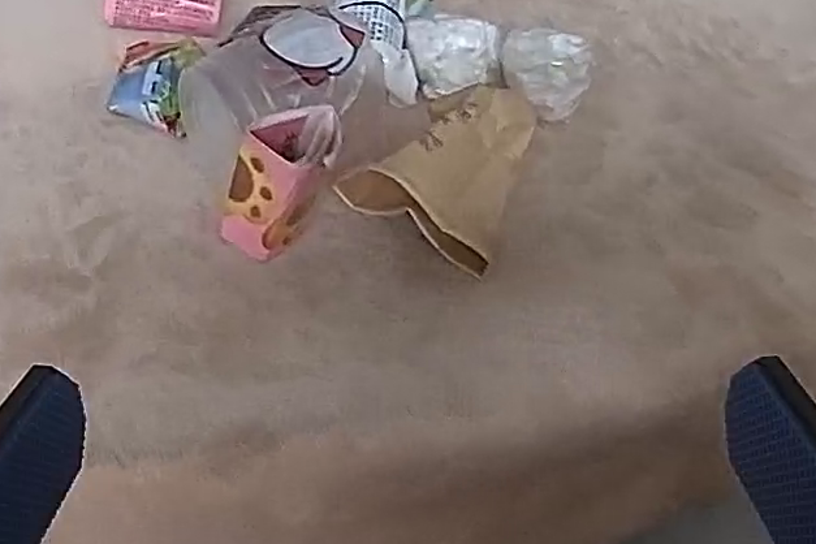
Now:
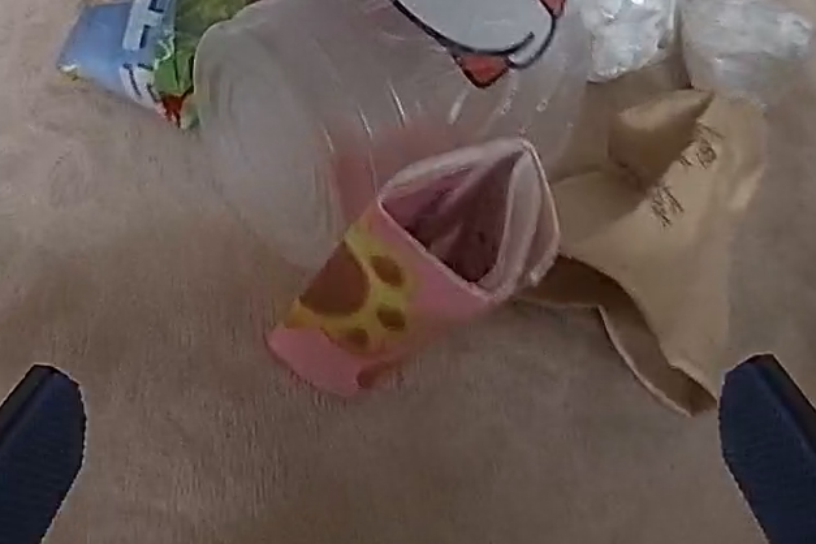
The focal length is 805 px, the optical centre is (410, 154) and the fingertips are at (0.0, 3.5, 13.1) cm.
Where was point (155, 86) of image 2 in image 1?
[160, 112]
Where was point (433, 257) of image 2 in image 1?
[276, 154]
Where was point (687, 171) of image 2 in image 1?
[447, 123]
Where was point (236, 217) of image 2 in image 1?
[202, 174]
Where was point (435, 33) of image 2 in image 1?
[287, 61]
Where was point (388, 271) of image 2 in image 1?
[258, 165]
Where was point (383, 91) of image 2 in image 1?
[260, 92]
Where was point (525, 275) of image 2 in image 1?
[320, 159]
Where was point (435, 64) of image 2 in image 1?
[288, 76]
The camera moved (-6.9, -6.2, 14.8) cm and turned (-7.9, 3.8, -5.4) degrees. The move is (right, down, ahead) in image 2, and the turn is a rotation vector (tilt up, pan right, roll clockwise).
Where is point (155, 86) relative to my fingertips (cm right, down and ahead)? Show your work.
In image 1: (160, 112)
Lens distortion: small
With the camera's turn undone = (160, 112) rotated by (7.9, -3.8, 5.4) degrees = (105, -30)
Shift in y = -30 - 86 = -116 px
Pixels from centre = -30 - 154 = -184 px
Depth = (focal length * move down - pixels from centre * move ahead) / shift = (805 * (-6.2) - (-184) * 14.8) / (-116) = (-4991 - (-2723.2)) / (-116) = -2267.8 / (-116) = 19.6 cm
Right of the camera: about -6.4 cm
Down from the camera: about -1.7 cm
From the fingertips = (right, down, depth) - fingertips = (-6.4, -1.7, 19.6) - (0.0, 3.5, 13.1) = (-6.4, -5.2, 6.5) cm
If I closed now, would that point be between the fingertips? no
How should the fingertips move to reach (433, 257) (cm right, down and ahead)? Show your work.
In image 1: (276, 154)
Lens distortion: small
With the camera's turn undone = (276, 154) rotated by (7.9, -3.8, 5.4) degrees = (225, 26)
Shift in y = 26 - 257 = -231 px
Pixels from centre = 26 - 154 = -128 px
Depth = (focal length * move down - pixels from centre * move ahead) / shift = (805 * (-6.2) - (-128) * 14.8) / (-231) = (-4991 - (-1894.4)) / (-231) = -3096.6 / (-231) = 13.4 cm
Right of the camera = (x - centre x) * depth / focal length = (433 - 410) * 13.4 / 805 = 0.4 cm
Down from the camera = (y - centre y) * depth / focal length = (257 - 154) * 13.4 / 805 = 1.7 cm
From the fingertips = (right, down, depth) - fingertips = (0.4, 1.7, 13.4) - (0.0, 3.5, 13.1) = (0.4, -1.8, 0.3) cm
If I closed now, would that point be between the fingertips? maybe
